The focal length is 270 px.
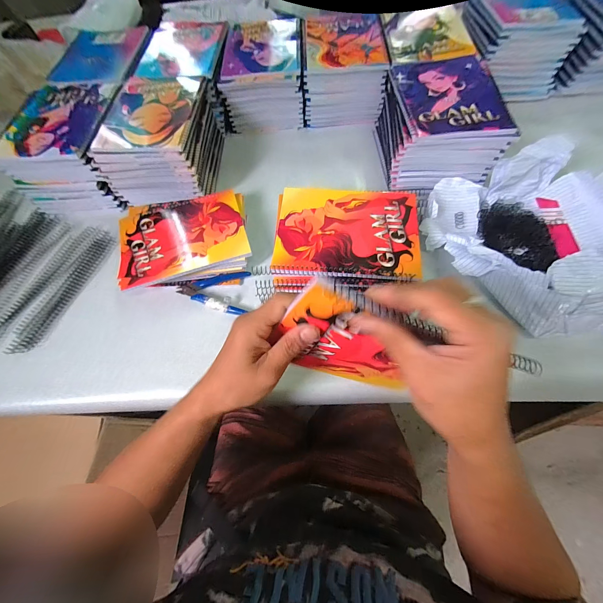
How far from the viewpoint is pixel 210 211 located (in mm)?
451

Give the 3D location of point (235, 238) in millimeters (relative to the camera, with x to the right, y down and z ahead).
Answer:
(-104, -100, 429)

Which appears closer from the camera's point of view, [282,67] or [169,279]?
[169,279]

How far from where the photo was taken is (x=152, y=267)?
409 millimetres

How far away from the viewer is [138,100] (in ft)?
1.541

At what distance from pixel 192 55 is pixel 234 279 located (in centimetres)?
45.9

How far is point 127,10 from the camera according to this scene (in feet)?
2.470

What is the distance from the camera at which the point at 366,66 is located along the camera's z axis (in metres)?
0.488

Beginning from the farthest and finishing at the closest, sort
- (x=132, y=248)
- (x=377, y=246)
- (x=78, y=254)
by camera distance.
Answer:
1. (x=78, y=254)
2. (x=132, y=248)
3. (x=377, y=246)

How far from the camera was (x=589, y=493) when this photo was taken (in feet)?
2.973

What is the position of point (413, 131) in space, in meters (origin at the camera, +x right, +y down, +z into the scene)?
(0.165, -0.250, 0.398)

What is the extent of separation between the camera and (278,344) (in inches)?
9.13

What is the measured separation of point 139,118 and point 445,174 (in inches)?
20.32

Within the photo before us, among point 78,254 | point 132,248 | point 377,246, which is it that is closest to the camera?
point 377,246

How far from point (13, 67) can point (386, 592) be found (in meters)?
1.055

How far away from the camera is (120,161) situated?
16.99 inches

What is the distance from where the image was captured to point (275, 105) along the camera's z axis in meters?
0.546

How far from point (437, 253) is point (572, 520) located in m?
1.161

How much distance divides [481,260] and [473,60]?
374mm

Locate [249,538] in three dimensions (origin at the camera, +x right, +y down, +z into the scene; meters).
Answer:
(-0.067, 0.304, 0.347)

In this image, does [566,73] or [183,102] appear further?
[566,73]

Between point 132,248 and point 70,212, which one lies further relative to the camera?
point 70,212

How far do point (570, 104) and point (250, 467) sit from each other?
0.964 meters
